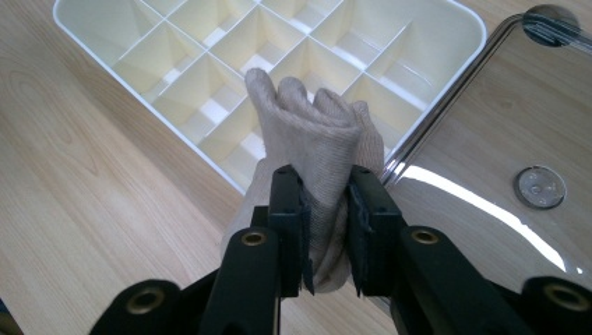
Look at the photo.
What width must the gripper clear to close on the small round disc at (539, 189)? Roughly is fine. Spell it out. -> Thirty-eight millimetres.
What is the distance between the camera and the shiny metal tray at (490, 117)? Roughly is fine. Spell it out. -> Two hundred sixty-four millimetres.
